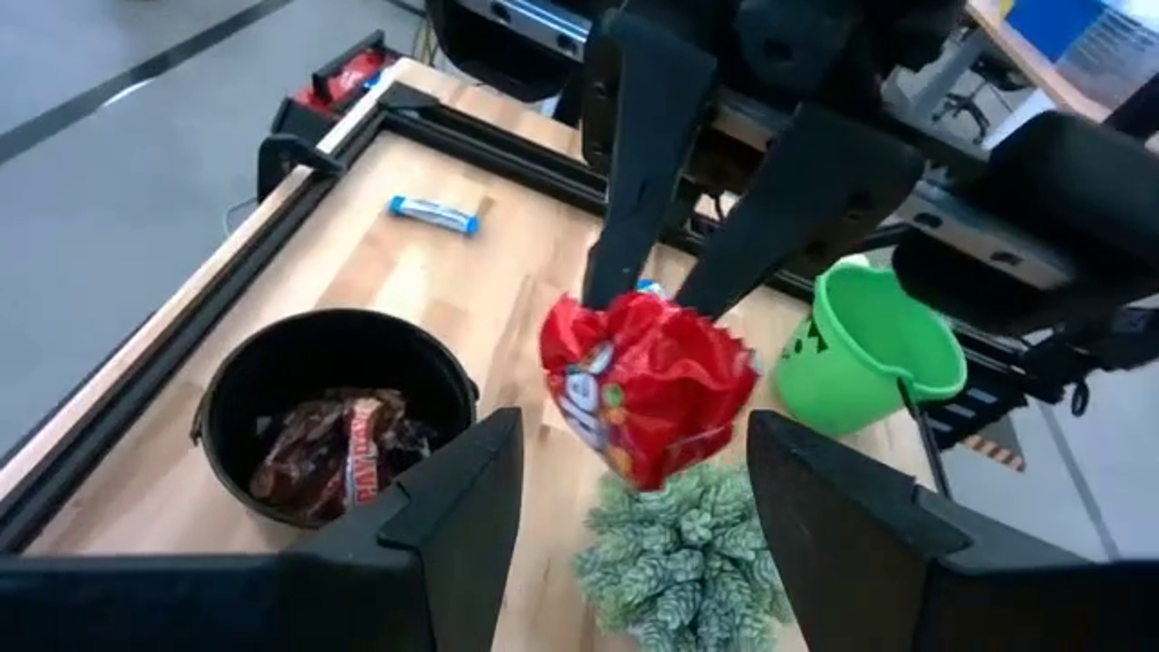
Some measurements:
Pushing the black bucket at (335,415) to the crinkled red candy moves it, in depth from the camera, closer
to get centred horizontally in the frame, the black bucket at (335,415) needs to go right.
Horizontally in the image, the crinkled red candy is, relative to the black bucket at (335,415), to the right.
